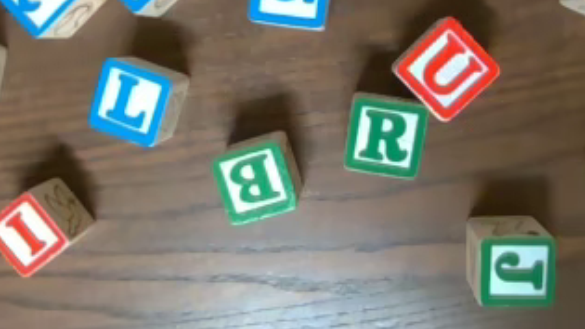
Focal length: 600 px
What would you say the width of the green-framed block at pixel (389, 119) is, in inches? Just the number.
1.2

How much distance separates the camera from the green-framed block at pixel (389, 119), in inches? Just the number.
9.5

